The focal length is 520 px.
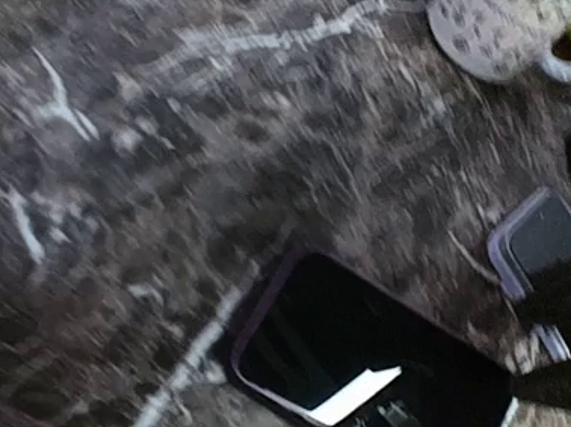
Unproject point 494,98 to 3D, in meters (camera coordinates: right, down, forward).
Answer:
(0.154, -0.081, 0.351)

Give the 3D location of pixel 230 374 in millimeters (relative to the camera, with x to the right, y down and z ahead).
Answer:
(-25, 75, 233)

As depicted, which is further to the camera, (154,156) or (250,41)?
(250,41)

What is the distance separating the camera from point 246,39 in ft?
1.020

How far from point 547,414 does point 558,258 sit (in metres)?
0.095

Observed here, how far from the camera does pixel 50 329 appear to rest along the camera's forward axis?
220 millimetres

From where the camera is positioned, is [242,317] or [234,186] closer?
[242,317]

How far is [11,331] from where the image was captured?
0.214 meters

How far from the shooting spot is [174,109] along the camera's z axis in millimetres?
279

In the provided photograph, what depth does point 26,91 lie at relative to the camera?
0.851ft

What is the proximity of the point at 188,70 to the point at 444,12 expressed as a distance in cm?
18.4

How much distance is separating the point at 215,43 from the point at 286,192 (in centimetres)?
10.5

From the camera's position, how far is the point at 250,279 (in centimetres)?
25.5

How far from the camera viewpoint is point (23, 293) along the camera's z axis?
222 millimetres

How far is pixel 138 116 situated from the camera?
0.892 ft

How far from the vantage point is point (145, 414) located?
0.218 metres

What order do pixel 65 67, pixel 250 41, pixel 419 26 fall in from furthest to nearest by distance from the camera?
pixel 419 26 → pixel 250 41 → pixel 65 67

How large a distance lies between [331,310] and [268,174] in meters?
0.083

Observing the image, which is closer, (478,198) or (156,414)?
(156,414)

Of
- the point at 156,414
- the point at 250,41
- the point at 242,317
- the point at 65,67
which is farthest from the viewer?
the point at 250,41

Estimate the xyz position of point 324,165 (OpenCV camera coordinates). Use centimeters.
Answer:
(2.2, -2.7, 29.1)

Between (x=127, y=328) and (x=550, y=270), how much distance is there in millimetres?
204

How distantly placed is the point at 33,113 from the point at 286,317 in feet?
0.565
